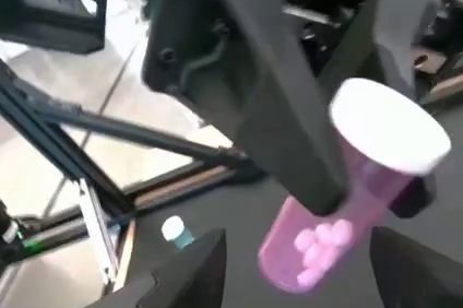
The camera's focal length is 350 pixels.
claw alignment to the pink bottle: 2 cm to the right, 4 cm up
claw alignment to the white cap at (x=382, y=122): 2 cm to the right, 4 cm up
